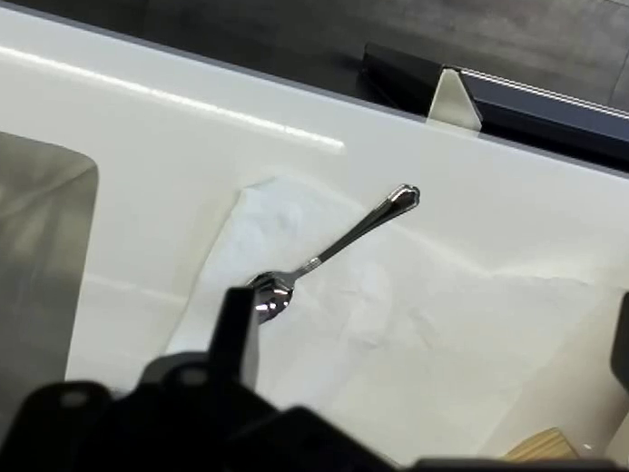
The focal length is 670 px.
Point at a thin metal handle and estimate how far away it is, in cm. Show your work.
Position in the image: (402, 199)
Opposite edges: (292, 278), (418, 188)
Size in the image = √((418 − 292)² + (278 − 188)²) = 155 px
Actual size ≈ 11.6 cm
Depth = focal length × actual size ÷ size in the image = 670 × 11.6 ÷ 155 = 50.1 cm
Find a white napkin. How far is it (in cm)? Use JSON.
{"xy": [407, 346], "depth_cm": 52.9}
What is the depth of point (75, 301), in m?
0.557
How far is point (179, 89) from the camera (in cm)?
46.9
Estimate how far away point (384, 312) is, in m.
0.519
